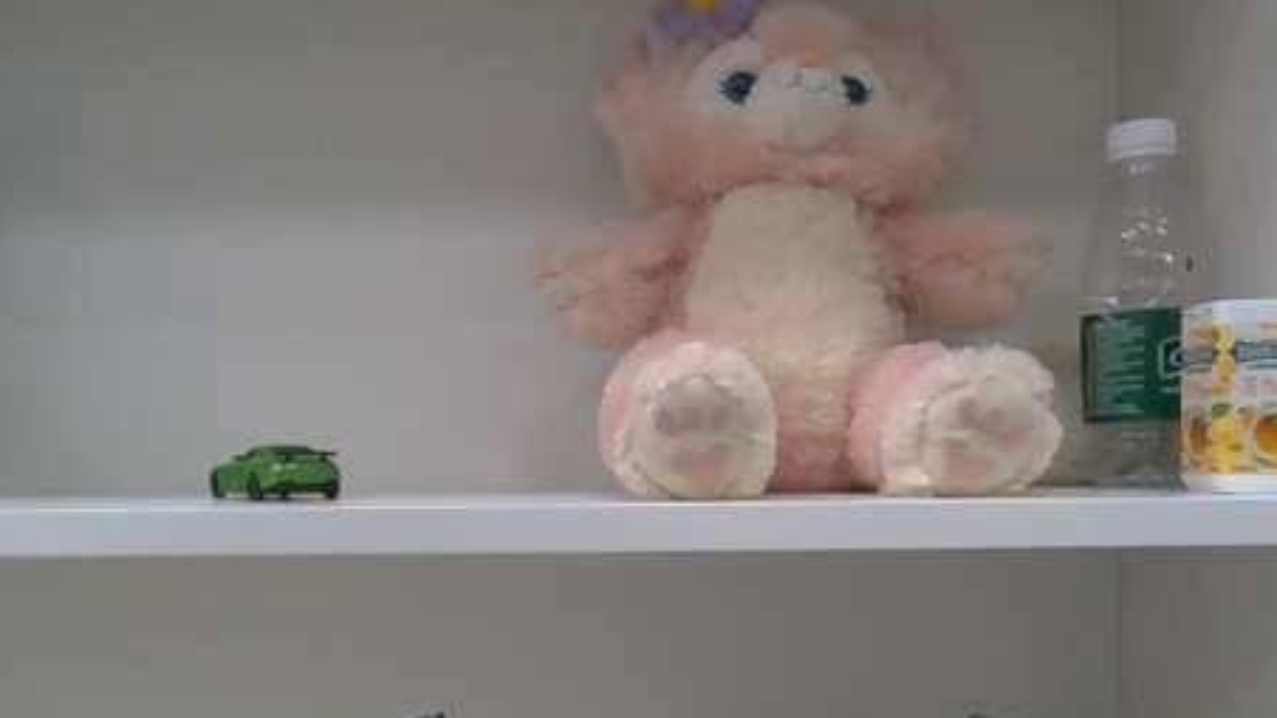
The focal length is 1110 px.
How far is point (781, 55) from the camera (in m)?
0.528
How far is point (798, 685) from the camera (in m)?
0.655
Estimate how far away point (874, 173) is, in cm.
53.7
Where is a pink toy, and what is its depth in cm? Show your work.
Position in the image: (786, 134)
Opposite edges: (588, 237), (1032, 232)
Apparent size = √((1032 − 588)² + (237 − 232)²) = 444 px
Physical size ≈ 21.3 cm
Distance from the camera = focal length × physical size / apparent size = 1110 × 21.3 / 444 = 53.2 cm
